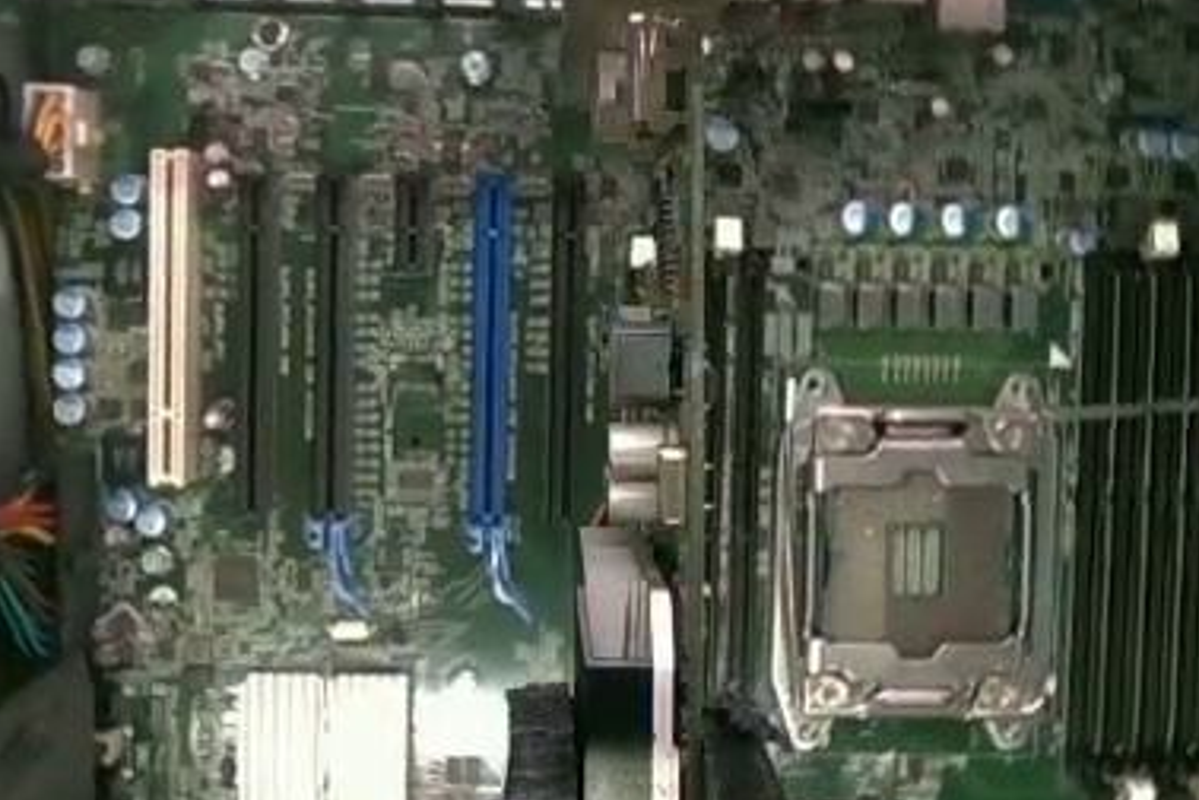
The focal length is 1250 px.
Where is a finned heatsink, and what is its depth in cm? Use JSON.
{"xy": [328, 744], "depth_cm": 33.0}
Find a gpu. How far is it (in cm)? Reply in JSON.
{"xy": [626, 677], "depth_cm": 13.4}
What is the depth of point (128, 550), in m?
0.329
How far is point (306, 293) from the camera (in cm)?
33.0
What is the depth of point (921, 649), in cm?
33.6
